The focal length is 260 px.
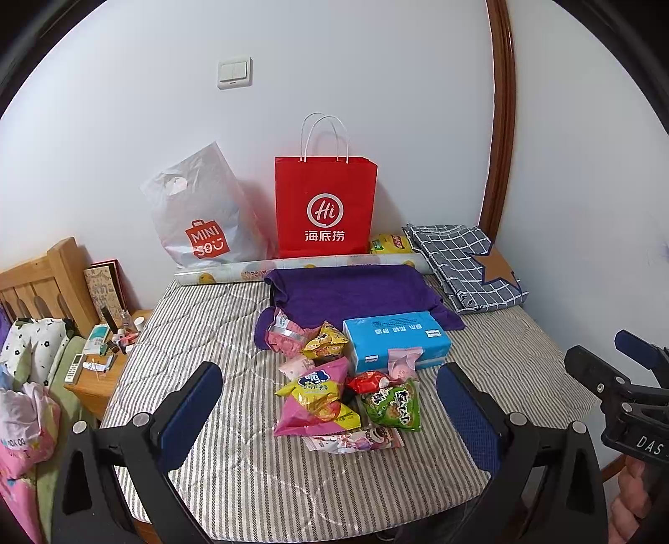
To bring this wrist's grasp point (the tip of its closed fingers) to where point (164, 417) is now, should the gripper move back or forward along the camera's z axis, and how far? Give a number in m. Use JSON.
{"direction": "back", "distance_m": 0.068}

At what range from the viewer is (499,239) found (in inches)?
28.85

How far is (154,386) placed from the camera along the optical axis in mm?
318

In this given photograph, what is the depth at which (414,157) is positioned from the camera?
0.636 meters

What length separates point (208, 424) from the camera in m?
0.283

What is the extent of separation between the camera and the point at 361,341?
35.6 centimetres

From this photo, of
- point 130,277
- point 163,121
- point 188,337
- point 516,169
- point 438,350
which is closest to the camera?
point 438,350

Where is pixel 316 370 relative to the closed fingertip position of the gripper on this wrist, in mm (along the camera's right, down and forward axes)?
(-17, 67, 182)

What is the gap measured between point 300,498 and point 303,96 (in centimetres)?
77.5

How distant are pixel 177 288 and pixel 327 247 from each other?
1.287 ft

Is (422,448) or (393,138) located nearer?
(422,448)

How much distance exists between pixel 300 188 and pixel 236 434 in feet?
1.615

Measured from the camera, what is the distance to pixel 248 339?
1.415ft

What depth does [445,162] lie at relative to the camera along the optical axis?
25.68 inches

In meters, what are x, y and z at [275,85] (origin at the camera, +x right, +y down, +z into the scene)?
(-0.137, -0.510, 0.479)

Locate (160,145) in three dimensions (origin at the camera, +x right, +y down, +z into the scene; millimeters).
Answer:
(-457, -389, 497)

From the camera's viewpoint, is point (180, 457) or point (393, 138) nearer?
point (180, 457)

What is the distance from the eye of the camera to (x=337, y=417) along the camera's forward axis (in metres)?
0.277

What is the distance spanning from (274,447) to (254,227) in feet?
1.576

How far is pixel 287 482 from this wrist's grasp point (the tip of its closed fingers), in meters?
0.214

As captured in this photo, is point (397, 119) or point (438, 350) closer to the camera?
point (438, 350)

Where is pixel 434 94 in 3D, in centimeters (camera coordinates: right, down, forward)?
(29.7, -55.7, 52.8)

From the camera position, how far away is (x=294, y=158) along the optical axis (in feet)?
1.858

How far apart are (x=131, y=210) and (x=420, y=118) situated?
0.883 meters

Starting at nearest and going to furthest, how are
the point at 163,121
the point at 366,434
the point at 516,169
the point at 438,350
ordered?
the point at 366,434, the point at 438,350, the point at 163,121, the point at 516,169

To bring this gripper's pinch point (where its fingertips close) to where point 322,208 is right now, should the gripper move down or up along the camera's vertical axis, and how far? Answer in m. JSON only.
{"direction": "up", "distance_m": 0.224}

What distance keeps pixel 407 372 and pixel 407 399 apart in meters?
0.059
